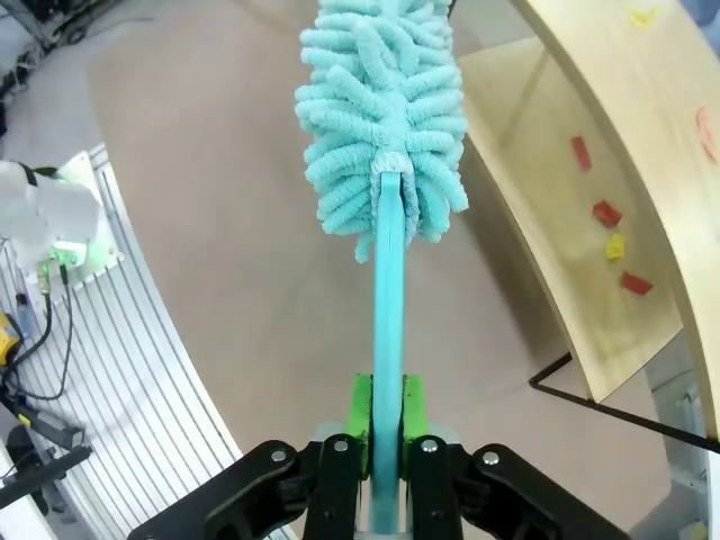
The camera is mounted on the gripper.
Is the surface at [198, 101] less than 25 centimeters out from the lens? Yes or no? no
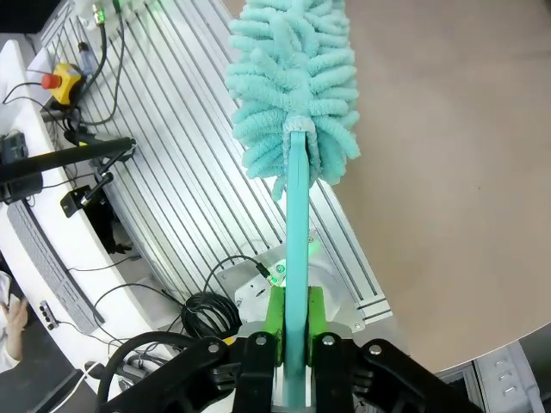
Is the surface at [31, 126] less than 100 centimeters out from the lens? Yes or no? yes
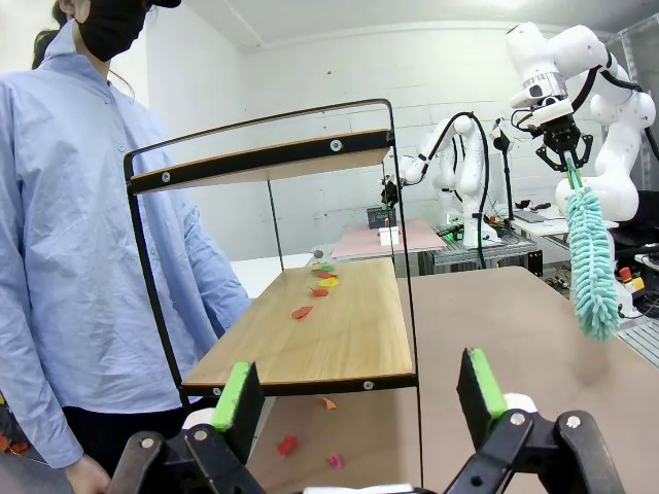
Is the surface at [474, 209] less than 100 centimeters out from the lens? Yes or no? no
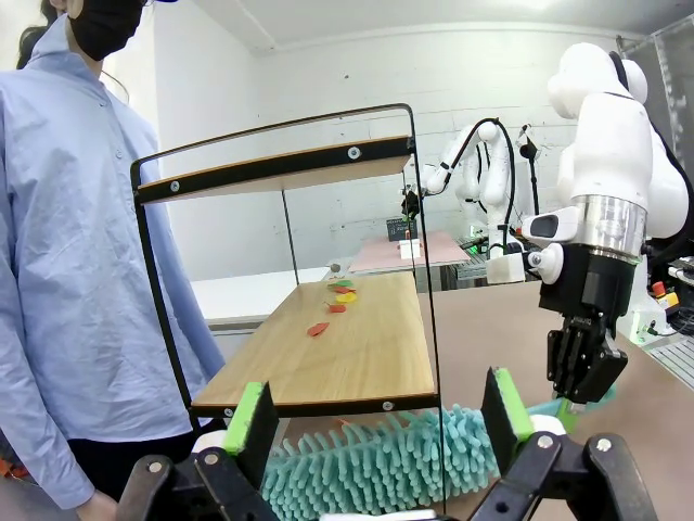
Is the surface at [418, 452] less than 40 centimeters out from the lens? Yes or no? yes
